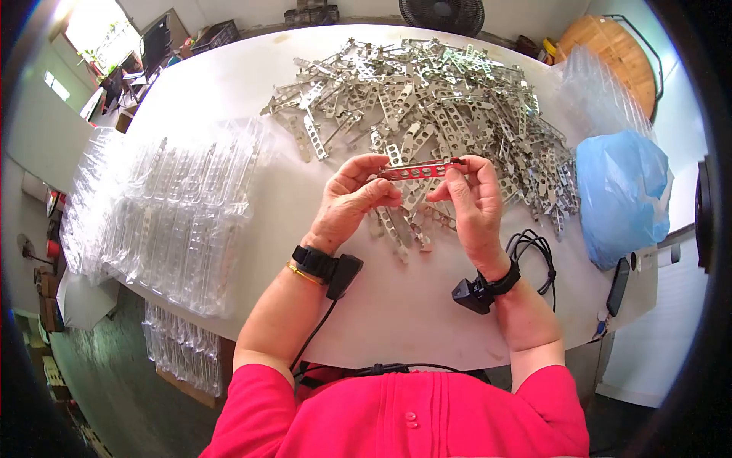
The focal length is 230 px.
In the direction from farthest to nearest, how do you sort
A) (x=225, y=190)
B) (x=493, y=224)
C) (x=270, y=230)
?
1. (x=270, y=230)
2. (x=225, y=190)
3. (x=493, y=224)

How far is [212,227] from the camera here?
13.48 inches

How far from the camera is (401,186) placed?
38.8 centimetres

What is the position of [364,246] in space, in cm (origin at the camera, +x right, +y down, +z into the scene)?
(1.3, 5.2, 38.2)

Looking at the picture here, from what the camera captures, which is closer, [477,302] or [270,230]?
[477,302]

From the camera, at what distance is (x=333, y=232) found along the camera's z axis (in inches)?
12.73

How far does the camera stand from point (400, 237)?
38.3 centimetres

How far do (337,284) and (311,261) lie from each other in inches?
2.01

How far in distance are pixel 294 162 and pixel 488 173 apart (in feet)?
1.112

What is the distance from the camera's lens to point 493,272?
0.269 metres

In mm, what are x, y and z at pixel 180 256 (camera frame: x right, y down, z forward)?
(-313, 75, 324)

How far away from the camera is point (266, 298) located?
0.304 m

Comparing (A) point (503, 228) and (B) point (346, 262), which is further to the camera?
(A) point (503, 228)

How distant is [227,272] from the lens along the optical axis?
339 mm

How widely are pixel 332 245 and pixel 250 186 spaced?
18.1 centimetres

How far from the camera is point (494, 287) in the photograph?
26.4 cm

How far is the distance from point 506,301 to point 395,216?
0.227m

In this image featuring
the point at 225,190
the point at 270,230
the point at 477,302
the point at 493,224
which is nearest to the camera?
the point at 493,224

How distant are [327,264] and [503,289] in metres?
0.248

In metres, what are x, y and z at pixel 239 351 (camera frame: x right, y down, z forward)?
(-0.174, 0.203, 0.272)

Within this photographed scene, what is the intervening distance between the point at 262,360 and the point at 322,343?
106 mm

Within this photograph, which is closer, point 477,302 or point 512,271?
point 512,271

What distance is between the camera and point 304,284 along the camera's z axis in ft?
1.030
